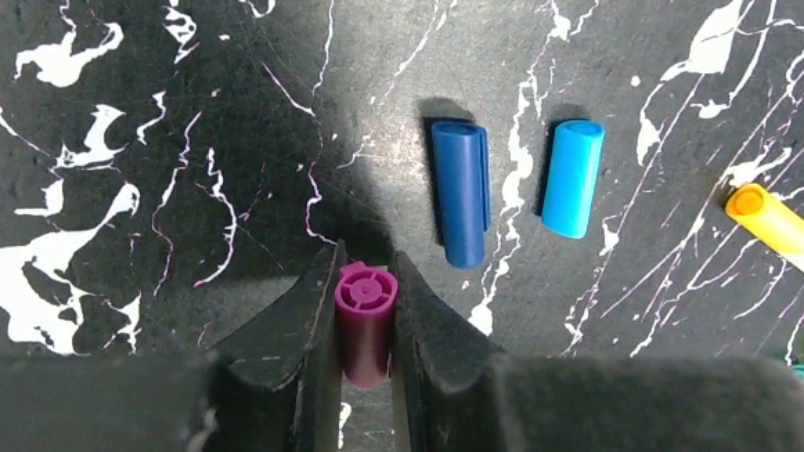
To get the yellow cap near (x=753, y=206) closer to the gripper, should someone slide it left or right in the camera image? Left.
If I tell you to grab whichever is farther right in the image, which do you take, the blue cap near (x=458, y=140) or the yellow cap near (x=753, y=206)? The yellow cap.
